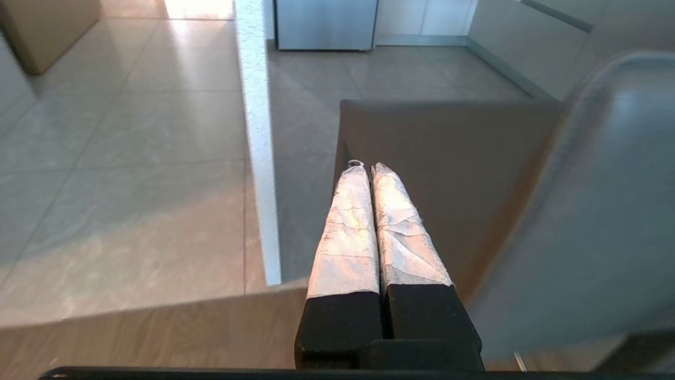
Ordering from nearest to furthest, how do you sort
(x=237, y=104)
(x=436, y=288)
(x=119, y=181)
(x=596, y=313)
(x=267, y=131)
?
(x=436, y=288) → (x=596, y=313) → (x=267, y=131) → (x=119, y=181) → (x=237, y=104)

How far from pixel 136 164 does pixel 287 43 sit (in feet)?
4.270

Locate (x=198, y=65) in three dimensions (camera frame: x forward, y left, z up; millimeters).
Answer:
(1979, 829, 751)

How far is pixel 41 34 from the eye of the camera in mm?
1708

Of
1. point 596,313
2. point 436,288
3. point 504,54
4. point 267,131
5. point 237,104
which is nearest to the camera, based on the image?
point 436,288

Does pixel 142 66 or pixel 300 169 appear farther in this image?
pixel 142 66

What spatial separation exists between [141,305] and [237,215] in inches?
15.21

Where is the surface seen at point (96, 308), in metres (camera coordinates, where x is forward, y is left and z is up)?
(0.857, 0.621, -0.292)

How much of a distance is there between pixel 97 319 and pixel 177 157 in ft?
2.261

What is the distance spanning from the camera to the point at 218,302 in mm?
906

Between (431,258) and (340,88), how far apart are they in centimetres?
189.2

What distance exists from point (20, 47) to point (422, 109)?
2.001 m

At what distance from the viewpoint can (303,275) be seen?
99.5cm

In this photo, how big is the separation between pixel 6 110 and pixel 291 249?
52.35 inches

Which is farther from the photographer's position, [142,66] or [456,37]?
[456,37]

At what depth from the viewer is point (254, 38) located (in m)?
0.503

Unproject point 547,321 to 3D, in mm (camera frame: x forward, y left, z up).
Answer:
(280, -171, -105)

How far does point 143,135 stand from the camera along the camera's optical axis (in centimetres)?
143.3

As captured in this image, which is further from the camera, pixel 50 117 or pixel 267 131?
pixel 50 117

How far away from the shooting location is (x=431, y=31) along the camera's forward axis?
2.387 metres

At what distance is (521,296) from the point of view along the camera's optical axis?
24.1 centimetres

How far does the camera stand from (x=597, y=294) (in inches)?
10.18

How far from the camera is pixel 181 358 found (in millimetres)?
795
